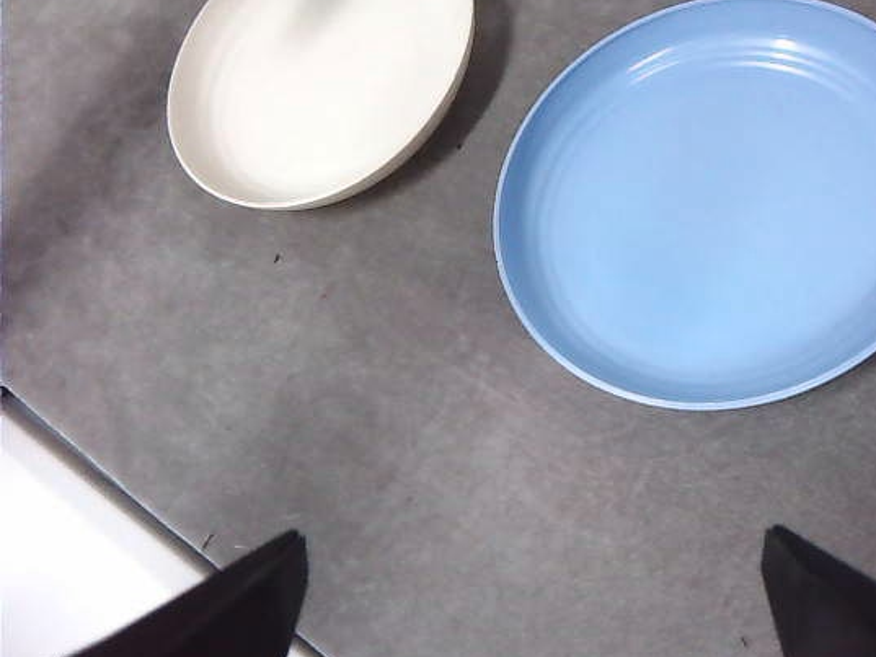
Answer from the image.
Suppose the blue plate at <734, 189> gets nudged to the left in the picture; would it end up more centred?
yes

Seen through the back of a slide of this image, which side holds the blue plate at <734, 189>, left or right?
left

